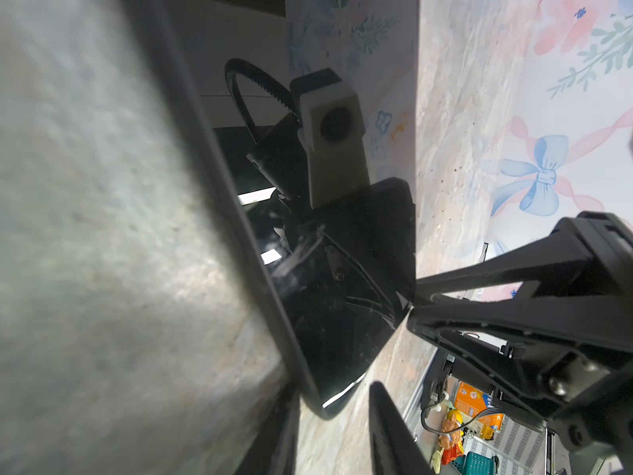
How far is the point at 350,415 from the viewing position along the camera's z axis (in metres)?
0.147

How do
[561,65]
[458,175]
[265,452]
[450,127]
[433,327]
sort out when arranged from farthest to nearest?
[561,65]
[458,175]
[450,127]
[433,327]
[265,452]

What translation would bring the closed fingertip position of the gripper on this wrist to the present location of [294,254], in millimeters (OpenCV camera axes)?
(-11, -49, -21)

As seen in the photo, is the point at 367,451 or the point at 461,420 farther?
the point at 461,420

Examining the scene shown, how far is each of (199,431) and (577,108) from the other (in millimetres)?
656

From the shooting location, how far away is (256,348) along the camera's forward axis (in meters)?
0.077

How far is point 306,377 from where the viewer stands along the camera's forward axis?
0.295 feet

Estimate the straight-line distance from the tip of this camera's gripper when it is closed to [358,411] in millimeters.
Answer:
81

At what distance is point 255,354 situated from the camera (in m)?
0.078

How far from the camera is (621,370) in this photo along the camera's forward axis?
0.089 m

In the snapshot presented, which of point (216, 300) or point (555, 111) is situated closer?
point (216, 300)

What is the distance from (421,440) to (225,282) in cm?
47.8

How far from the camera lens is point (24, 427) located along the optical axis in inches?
1.67

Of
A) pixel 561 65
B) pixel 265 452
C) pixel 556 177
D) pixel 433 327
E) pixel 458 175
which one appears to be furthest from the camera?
pixel 556 177

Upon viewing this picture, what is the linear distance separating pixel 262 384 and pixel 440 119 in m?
0.161

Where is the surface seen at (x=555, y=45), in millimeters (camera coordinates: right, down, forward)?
(405, -304, 432)

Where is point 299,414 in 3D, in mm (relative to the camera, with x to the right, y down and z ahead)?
(-6, 58, 93)

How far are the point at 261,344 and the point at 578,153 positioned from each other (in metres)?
0.634

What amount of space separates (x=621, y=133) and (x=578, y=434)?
0.543 m

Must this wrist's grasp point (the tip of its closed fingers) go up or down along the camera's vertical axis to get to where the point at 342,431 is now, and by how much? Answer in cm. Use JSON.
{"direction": "down", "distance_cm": 4.7}

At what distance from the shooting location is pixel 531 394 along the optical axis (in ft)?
0.380

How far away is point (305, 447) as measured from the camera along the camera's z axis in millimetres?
114

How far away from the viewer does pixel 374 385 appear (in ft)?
0.288

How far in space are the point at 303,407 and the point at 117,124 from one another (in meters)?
0.103

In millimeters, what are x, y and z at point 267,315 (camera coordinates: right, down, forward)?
(-14, 21, 77)

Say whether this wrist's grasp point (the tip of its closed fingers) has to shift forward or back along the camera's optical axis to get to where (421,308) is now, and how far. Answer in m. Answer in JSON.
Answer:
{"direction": "forward", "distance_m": 0.031}

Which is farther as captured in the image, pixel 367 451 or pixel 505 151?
pixel 505 151
